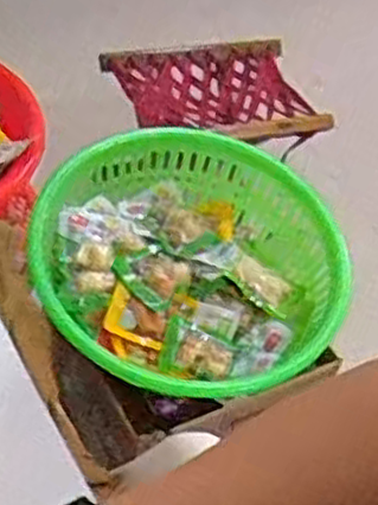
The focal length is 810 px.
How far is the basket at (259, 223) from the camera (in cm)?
88.7
